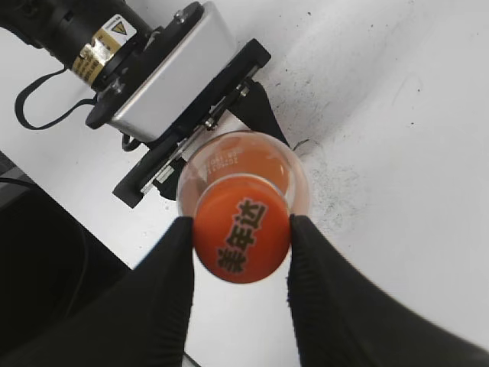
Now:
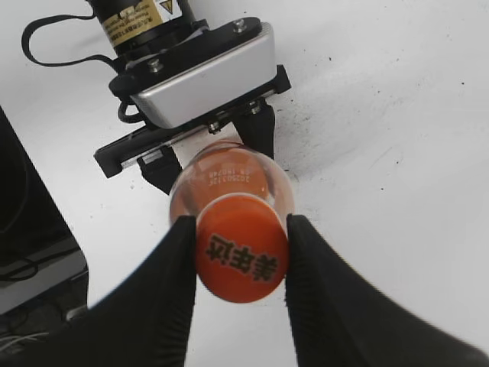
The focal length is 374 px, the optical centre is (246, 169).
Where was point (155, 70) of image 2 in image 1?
[119, 91]
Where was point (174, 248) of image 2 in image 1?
on the gripper
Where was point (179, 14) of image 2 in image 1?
[134, 31]
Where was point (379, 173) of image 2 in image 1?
[403, 108]
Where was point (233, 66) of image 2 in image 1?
[189, 57]
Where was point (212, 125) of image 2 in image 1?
[207, 122]
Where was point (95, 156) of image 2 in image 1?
[113, 192]
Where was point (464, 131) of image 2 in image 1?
[479, 30]
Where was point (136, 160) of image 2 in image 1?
[152, 182]
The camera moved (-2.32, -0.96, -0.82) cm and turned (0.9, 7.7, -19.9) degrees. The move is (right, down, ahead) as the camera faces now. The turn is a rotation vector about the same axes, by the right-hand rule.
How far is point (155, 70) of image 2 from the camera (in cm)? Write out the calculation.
Same point in image 1: (119, 91)
Lens distortion: small
Corrected for the turn = (119, 91) rotated by (-0.9, -7.7, 19.9) degrees = (97, 44)
Disparity in x = 97 - 155 = -58 px
Pixels from centre = 97 - 246 = -149 px
Depth = (focal length * move right - pixels from centre * move ahead) / disparity = (374 * (-2.32) - (-149) * (-0.82)) / (-58) = (-867.68 - 122.18) / (-58) = -989.86 / (-58) = 17.1 cm
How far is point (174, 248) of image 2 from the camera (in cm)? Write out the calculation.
Same point in image 1: it moves with the camera, so can't triangulate
Estimated depth ≈ 9.6 cm
